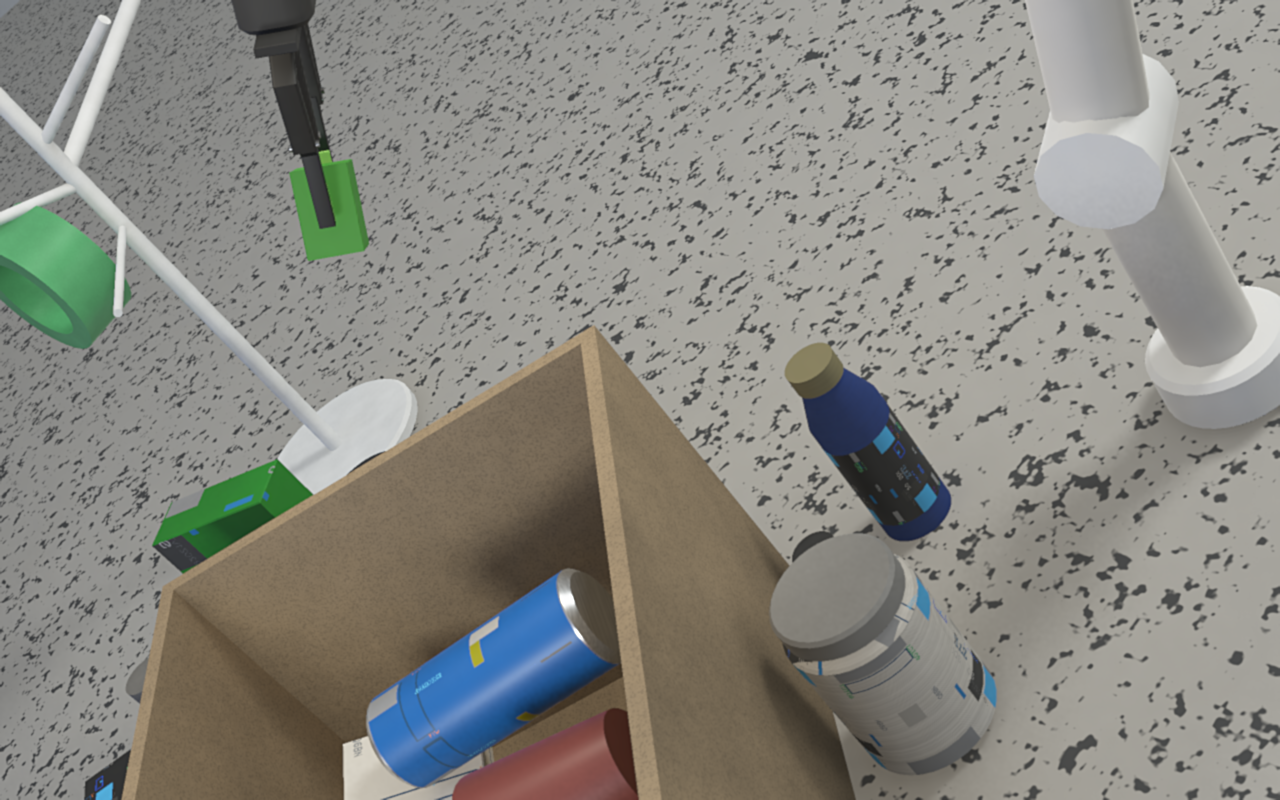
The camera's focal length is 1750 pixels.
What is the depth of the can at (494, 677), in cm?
85.0
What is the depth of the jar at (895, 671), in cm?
87.8
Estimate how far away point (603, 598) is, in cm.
86.3
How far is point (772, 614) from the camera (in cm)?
86.2
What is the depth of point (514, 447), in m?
0.965
